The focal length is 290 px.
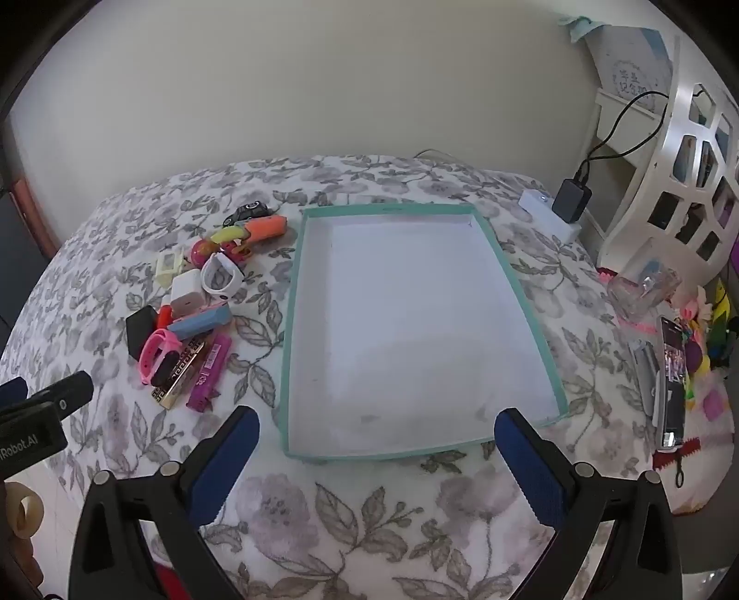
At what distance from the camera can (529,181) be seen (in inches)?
19.04

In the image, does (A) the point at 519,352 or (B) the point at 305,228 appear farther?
(B) the point at 305,228

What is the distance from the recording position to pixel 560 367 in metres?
0.247

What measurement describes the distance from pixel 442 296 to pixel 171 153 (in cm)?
76.0

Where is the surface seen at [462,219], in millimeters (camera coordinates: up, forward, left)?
(147, 363, -121)

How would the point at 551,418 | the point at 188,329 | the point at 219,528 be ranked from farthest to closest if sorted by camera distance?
the point at 188,329 > the point at 551,418 > the point at 219,528

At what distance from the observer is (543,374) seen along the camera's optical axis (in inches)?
8.99

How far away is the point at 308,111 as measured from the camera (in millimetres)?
452

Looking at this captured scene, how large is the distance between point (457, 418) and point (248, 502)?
18.4 cm

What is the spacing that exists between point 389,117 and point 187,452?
62.5 cm

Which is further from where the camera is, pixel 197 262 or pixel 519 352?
pixel 197 262

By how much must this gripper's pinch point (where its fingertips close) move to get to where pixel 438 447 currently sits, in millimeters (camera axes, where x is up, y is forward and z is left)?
(-54, 65, -46)

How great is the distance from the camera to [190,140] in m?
0.477

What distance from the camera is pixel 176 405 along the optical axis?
0.217 metres

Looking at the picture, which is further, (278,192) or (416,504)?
(278,192)

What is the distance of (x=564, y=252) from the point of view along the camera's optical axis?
35.4 cm

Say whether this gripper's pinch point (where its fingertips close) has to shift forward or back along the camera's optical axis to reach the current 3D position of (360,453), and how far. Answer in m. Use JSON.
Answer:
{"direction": "forward", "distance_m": 0.074}

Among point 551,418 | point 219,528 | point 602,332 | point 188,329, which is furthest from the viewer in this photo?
point 602,332

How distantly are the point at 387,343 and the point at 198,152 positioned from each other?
677 millimetres

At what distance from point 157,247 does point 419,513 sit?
0.492 meters

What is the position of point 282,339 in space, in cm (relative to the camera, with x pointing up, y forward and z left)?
(-1.3, 26.4, 8.9)

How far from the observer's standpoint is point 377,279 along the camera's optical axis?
11.97 inches

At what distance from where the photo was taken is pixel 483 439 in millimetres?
193

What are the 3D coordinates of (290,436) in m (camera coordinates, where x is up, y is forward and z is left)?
(-0.090, 0.210, 0.068)

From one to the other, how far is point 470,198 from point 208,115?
0.606 m

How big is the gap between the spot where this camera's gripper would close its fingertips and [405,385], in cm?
11.1

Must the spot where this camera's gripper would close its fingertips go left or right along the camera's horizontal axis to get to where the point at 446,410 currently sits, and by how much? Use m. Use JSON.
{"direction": "right", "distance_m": 0.058}
